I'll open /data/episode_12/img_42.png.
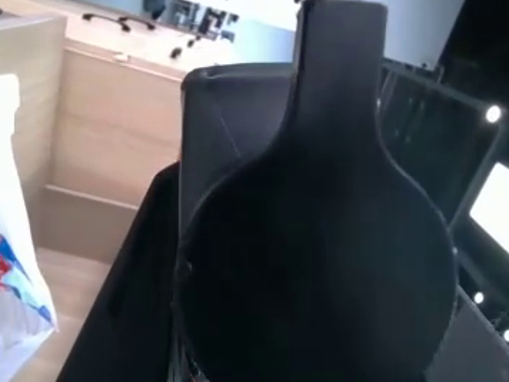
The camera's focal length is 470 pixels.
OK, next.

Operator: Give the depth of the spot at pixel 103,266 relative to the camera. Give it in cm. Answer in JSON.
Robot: {"result_cm": 93.1}
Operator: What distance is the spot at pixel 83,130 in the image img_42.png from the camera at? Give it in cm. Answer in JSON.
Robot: {"result_cm": 88.5}
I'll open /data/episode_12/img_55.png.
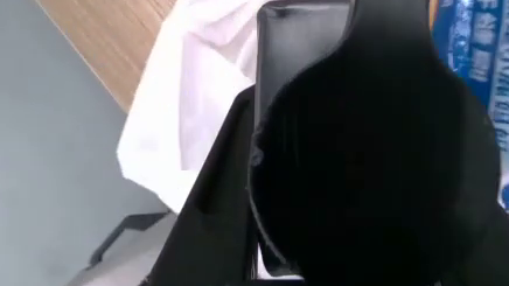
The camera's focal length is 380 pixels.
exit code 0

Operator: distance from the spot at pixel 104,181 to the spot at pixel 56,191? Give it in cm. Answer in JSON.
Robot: {"result_cm": 14.9}
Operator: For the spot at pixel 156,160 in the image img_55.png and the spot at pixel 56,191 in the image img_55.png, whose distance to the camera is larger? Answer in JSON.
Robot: {"result": "spot at pixel 56,191 in the image img_55.png"}
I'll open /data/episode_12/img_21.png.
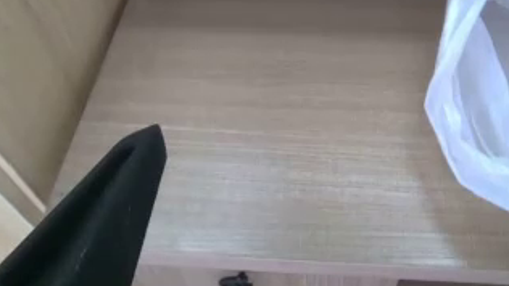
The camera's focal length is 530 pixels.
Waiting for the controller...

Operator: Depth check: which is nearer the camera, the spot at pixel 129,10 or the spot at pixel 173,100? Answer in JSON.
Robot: {"result": "spot at pixel 173,100"}
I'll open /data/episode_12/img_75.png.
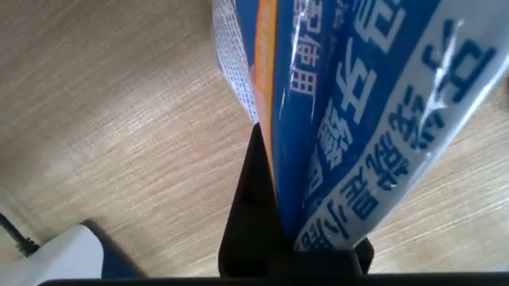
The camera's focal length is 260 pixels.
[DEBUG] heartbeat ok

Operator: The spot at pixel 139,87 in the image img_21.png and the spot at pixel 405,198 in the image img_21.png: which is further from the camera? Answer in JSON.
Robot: {"result": "spot at pixel 139,87 in the image img_21.png"}
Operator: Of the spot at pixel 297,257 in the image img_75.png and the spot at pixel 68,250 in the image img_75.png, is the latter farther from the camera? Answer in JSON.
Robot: {"result": true}
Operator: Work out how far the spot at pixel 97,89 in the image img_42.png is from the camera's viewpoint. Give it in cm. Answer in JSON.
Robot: {"result_cm": 86.4}
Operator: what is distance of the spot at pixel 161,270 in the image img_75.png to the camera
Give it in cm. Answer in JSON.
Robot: {"result_cm": 21.1}
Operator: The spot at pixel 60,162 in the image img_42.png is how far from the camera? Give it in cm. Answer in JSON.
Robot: {"result_cm": 89.9}
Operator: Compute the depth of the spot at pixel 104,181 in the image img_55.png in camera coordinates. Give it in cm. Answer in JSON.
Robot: {"result_cm": 113.5}
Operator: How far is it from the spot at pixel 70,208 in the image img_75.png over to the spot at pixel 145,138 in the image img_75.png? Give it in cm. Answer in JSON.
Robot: {"result_cm": 8.5}
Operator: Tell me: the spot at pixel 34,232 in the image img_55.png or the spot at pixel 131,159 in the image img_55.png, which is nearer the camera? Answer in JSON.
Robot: {"result": "spot at pixel 131,159 in the image img_55.png"}
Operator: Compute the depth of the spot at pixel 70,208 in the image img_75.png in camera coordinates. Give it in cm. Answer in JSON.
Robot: {"result_cm": 19.5}
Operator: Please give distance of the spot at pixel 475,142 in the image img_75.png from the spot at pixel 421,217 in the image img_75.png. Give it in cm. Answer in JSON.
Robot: {"result_cm": 6.4}
